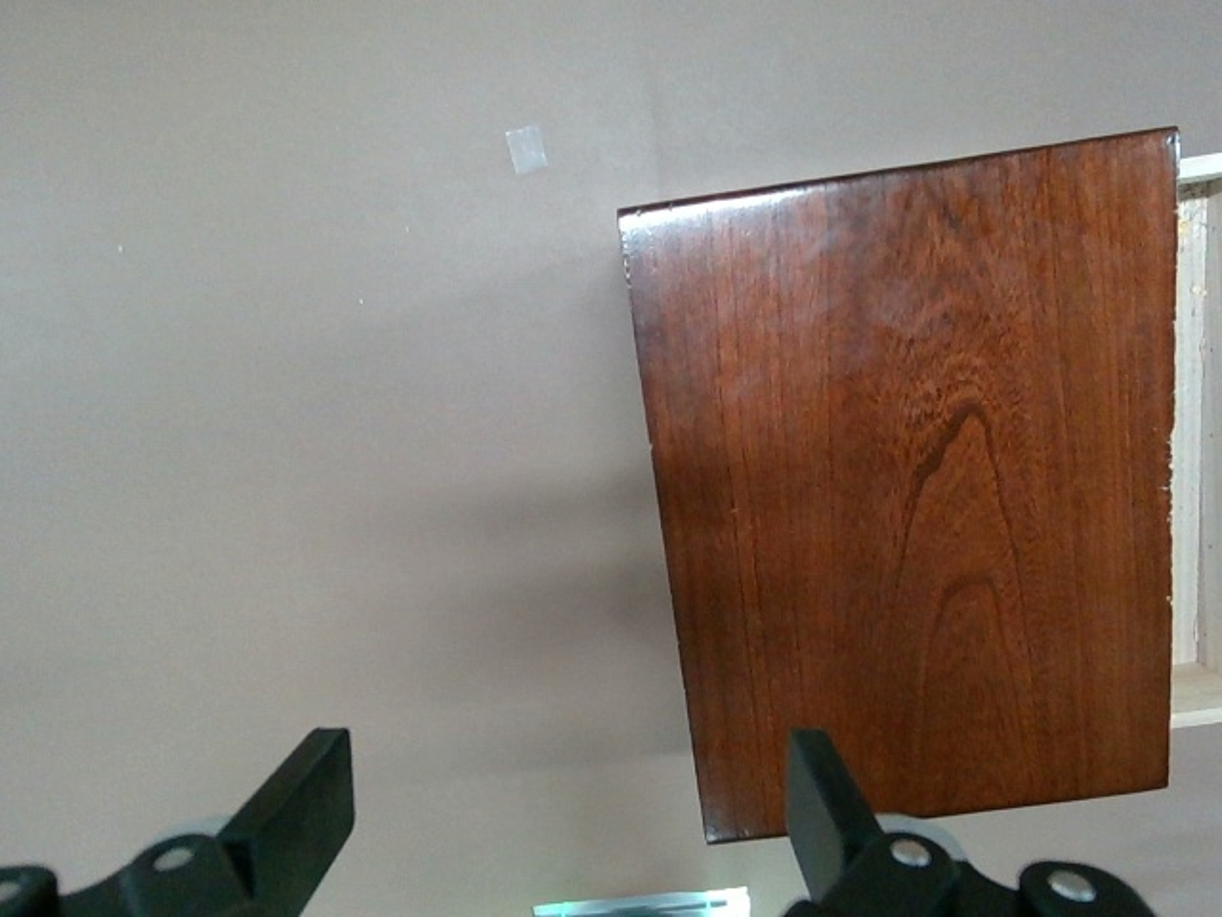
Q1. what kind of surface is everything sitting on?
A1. A plain, smooth greyish-beige surface

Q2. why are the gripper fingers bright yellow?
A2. They aren't yellow, they're black

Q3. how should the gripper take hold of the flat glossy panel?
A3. By its opposite edges, gently, to avoid scratching the finish

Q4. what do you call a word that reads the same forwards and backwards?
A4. A palindrome

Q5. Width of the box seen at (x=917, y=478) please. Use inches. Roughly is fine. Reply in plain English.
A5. The estimated width of the box seen at (x=917, y=478) is 10 in.

